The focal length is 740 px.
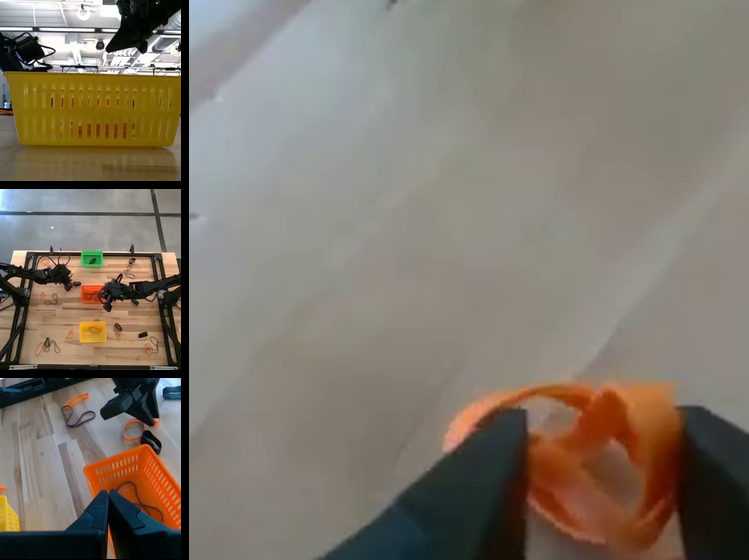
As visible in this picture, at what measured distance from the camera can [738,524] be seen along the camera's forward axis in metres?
0.08

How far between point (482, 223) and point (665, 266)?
3.4 cm

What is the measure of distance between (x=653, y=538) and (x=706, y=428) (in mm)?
21

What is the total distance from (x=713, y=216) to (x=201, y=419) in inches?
3.76

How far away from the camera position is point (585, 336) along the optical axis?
126 millimetres

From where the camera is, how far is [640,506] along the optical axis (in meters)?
0.10

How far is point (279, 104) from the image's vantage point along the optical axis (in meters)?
0.15

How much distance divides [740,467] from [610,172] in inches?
2.82

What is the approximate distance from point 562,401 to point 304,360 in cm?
4.4

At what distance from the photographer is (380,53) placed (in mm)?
150

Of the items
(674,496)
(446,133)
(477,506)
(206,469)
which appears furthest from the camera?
(446,133)

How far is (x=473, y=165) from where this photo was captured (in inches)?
5.51

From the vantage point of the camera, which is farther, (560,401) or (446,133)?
(446,133)

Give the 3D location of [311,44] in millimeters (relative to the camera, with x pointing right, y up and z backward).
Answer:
(-31, 46, -152)

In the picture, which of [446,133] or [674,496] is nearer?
[674,496]

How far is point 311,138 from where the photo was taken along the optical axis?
5.65 inches

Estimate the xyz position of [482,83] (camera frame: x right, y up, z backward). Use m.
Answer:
(0.003, 0.038, -0.147)

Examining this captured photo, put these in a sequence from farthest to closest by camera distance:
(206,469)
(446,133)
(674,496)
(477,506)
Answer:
(446,133) > (206,469) > (674,496) > (477,506)

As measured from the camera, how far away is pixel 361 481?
11.9 cm

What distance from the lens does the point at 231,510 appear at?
4.68 inches

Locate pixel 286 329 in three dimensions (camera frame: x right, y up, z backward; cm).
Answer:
(-3.1, -0.9, -13.0)

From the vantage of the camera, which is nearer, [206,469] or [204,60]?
[206,469]
